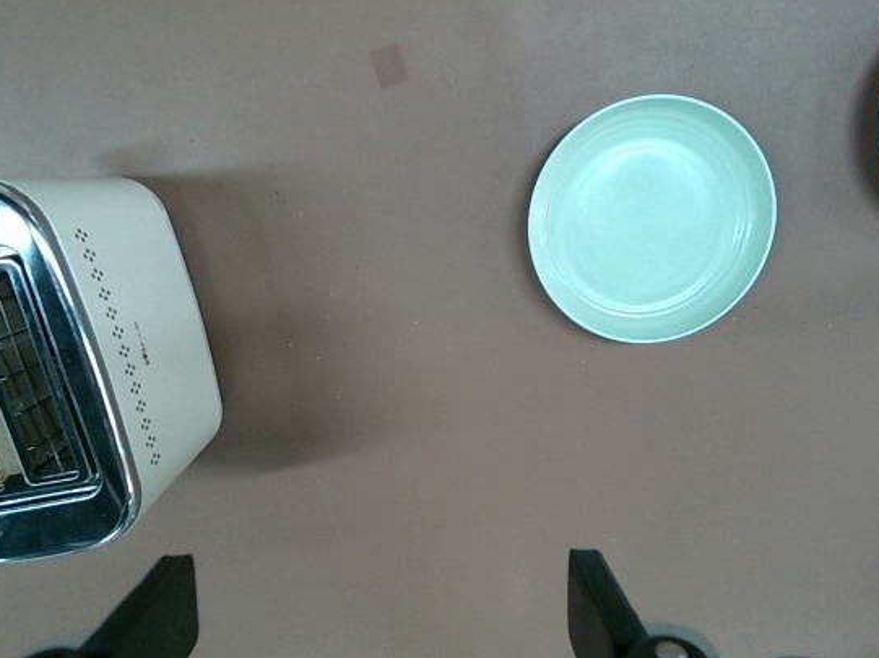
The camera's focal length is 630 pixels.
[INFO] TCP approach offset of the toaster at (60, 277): 9in
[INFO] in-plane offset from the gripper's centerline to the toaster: left: 8in, up: 3in
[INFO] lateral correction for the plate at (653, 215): right: 8in
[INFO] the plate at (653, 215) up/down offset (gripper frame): up: 5in
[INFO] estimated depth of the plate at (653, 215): 21in
